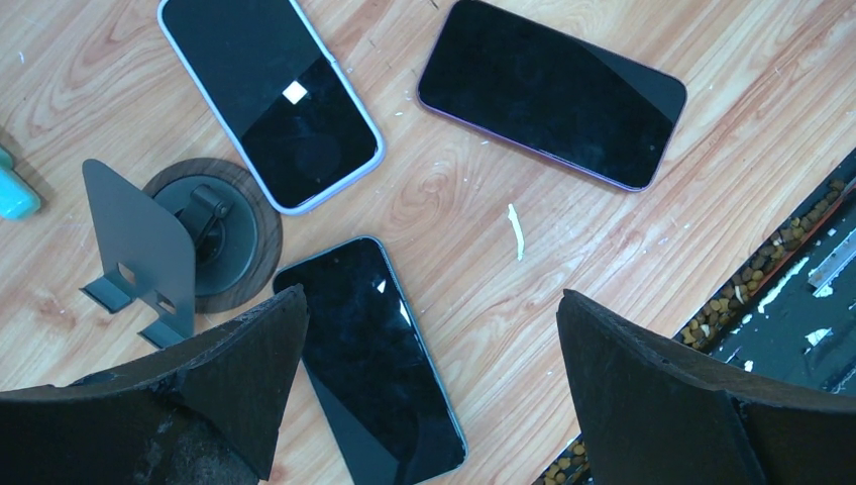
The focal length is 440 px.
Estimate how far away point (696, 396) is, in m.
0.073
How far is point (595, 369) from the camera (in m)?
0.116
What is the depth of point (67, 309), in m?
0.268
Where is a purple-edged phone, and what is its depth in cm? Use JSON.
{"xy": [552, 93], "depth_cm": 25.1}
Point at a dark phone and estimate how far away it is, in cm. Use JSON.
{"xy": [368, 399], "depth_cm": 25.5}
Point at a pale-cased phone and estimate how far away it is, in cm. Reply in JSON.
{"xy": [271, 96], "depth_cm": 25.4}
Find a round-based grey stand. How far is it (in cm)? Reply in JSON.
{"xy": [182, 237], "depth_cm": 19.3}
